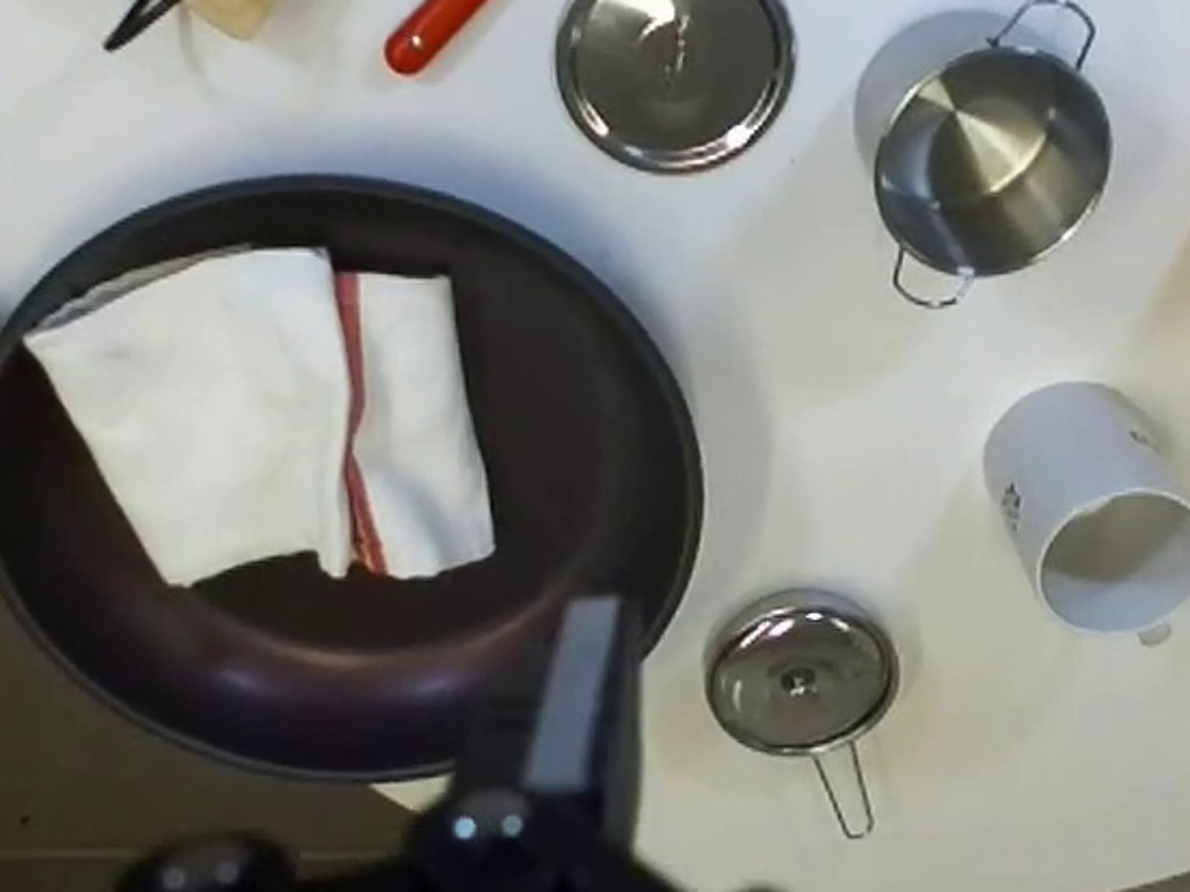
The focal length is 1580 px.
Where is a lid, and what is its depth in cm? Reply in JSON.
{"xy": [674, 42], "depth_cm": 65.1}
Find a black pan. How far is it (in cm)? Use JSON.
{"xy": [309, 672], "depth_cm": 78.5}
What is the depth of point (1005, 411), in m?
0.76
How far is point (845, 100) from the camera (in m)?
0.67
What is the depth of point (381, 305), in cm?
66.8
